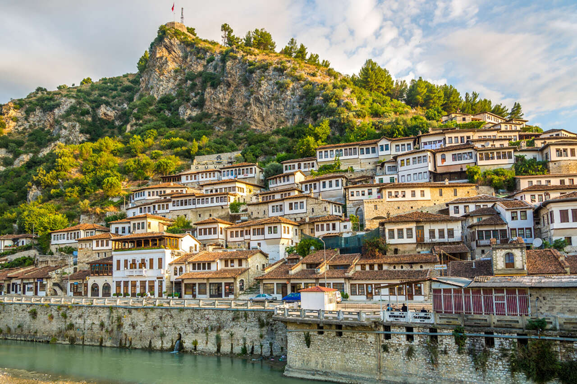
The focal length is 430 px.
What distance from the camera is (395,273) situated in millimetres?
34531

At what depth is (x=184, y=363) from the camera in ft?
97.3

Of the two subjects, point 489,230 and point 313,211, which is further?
point 313,211

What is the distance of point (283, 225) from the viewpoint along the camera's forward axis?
48062 mm

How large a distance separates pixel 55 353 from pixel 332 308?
2391 centimetres

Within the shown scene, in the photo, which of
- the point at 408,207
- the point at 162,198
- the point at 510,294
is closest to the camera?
the point at 510,294

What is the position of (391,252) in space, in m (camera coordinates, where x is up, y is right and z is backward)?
(-5.86, 9.99, -41.56)

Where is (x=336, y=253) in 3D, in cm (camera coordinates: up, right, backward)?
(-593, 458, -4144)

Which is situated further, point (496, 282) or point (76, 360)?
point (76, 360)

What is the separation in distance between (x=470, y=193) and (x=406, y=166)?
10428 millimetres

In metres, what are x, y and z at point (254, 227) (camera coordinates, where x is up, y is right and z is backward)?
(-4.16, -3.90, -49.94)

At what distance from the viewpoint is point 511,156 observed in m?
55.6

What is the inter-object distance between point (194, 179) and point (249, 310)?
5167cm

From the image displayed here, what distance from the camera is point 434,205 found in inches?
1973

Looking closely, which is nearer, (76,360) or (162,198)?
(76,360)

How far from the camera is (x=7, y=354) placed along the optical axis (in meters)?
34.9

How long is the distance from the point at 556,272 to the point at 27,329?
43.4m

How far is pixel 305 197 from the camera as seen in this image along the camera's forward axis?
53.9 metres

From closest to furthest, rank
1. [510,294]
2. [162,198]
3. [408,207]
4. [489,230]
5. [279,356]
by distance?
[510,294] < [279,356] < [489,230] < [408,207] < [162,198]

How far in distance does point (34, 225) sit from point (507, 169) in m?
71.1

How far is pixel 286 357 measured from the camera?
88.7 feet

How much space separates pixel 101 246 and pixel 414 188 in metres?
40.4

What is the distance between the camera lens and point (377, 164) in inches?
2625
